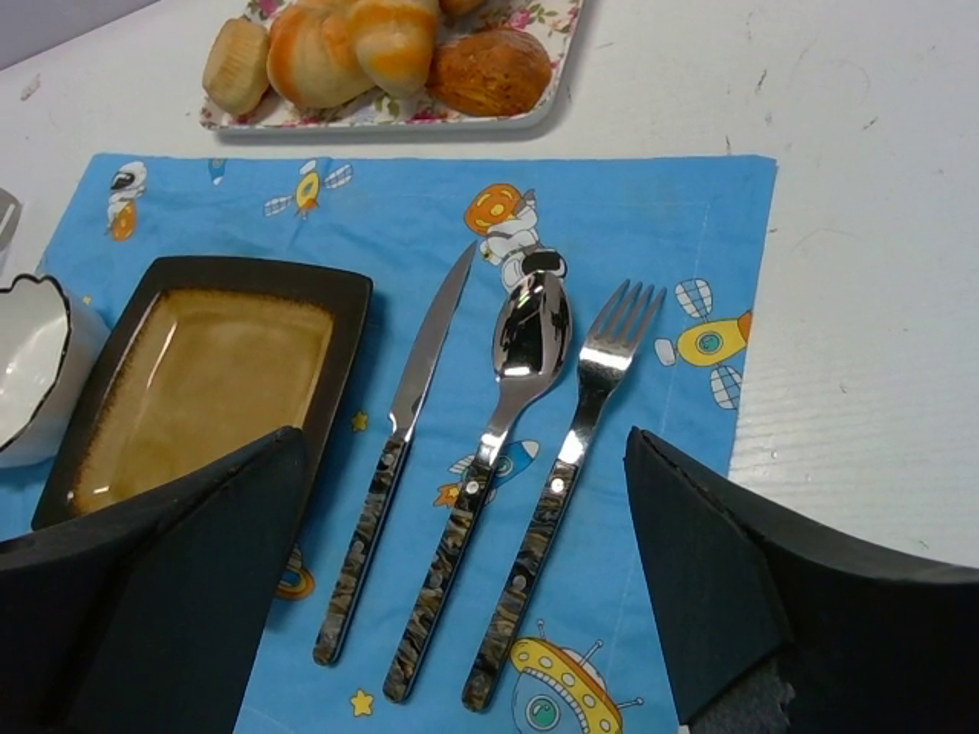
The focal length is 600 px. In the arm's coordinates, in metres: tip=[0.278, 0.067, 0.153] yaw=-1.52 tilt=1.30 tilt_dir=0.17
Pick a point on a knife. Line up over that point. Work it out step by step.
Knife: pixel (401, 413)
Where the gripper would land: (589, 524)
Error right in the image ≈ -0.099 m
Error up in the image ≈ 0.062 m
Image right, in the arm's axes = (cos(yaw), sin(yaw)) = (cos(-1.52), sin(-1.52)) = (0.051, -0.999)
Image up, in the arm's axes = (-sin(yaw), cos(yaw)) = (0.999, 0.051)
Move = error right * image right + error up * image up = -0.099 * (0.051, -0.999) + 0.062 * (0.999, 0.051) = (0.057, 0.102) m
New position = tip + move = (0.278, 0.067) + (0.057, 0.102) = (0.335, 0.169) m
Distance to move = sqrt(0.057^2 + 0.102^2) = 0.117 m
Already lined up (within 0.02 m)? 0.117 >= 0.02, so no
